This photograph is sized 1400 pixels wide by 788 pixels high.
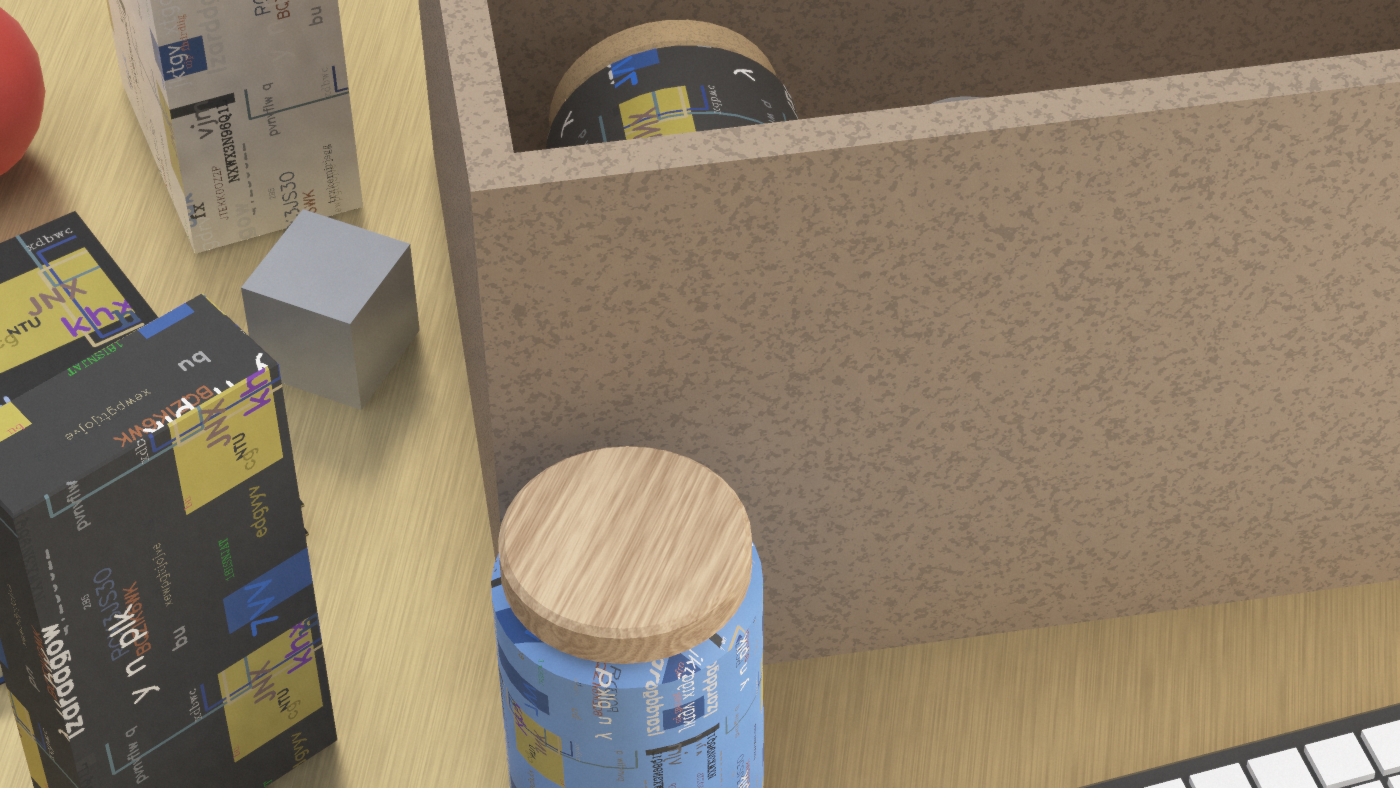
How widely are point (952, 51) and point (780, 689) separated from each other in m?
0.282

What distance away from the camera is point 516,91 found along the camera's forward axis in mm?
1183

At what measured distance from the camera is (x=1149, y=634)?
105.3 cm

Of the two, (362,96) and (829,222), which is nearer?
(829,222)

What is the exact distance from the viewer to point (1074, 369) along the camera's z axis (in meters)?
0.968

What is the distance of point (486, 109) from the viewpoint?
2.958ft

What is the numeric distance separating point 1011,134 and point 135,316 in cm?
37.4

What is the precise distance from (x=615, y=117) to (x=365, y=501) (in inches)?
6.06

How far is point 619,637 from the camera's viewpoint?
0.893 meters

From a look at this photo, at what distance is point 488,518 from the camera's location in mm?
1091

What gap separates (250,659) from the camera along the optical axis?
0.972 m

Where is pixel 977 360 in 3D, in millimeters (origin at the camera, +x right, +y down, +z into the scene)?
(81, -10, 959)

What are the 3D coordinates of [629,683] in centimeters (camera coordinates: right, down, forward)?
(-2.0, 8.0, 90.4)

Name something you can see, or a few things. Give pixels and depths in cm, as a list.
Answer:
- jar (629,627): 89.3 cm

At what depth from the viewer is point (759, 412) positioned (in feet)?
3.150

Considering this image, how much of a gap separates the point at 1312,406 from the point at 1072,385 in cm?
8.0

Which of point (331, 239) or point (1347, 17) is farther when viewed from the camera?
point (1347, 17)

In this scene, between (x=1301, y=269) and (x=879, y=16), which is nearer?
(x=1301, y=269)
